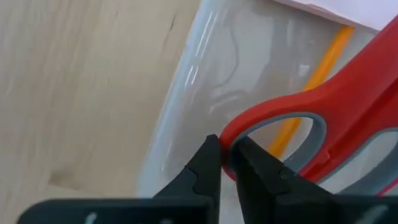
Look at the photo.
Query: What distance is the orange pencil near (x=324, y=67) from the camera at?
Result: roughly 13.5 cm
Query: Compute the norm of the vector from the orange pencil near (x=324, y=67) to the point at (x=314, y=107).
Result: roughly 6.1 cm
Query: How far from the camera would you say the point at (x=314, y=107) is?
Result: roughly 8.7 cm
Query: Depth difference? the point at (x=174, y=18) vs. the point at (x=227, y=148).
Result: roughly 3.0 cm
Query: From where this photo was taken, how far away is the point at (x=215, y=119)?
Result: roughly 13.2 cm
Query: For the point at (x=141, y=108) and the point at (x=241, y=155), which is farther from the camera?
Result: the point at (x=141, y=108)
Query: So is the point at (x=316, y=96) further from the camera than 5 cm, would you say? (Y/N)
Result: Y
